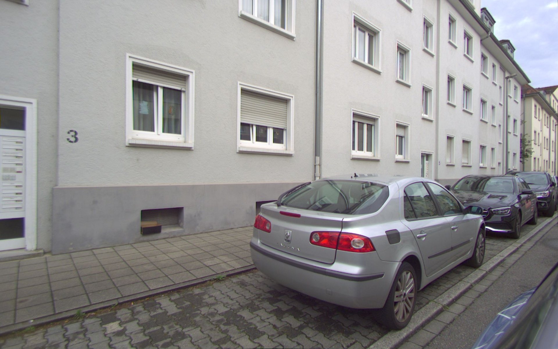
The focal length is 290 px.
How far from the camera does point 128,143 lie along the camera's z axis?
5.22 m

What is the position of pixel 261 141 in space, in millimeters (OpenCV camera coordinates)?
(-372, -743, 7554)

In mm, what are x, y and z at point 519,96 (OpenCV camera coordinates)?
(23267, -6813, 27530)

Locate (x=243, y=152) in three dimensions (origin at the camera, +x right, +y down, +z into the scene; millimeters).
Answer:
(-764, -428, 6897)

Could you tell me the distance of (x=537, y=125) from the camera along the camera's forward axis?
111 feet

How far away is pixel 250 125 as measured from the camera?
23.9 ft

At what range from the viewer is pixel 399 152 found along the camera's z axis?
12.1m

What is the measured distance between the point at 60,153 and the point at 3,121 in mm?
891

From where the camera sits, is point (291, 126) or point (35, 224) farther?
point (291, 126)

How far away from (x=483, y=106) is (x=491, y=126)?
1829mm

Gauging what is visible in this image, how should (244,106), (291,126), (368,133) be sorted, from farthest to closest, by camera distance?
(368,133), (291,126), (244,106)

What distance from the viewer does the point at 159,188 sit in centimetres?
553

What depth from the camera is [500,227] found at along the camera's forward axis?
20.9ft

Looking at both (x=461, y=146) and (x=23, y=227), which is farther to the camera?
(x=461, y=146)

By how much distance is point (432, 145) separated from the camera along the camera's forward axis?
13852 mm

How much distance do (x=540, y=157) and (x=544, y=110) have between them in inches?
311

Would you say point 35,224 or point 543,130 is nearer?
point 35,224

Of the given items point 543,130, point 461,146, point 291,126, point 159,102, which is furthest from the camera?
point 543,130

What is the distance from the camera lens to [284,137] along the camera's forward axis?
8065 mm

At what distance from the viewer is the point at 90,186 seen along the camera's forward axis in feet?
15.9

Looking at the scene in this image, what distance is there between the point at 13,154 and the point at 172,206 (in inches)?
100

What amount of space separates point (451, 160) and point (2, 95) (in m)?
17.8

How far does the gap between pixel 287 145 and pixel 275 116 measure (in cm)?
85
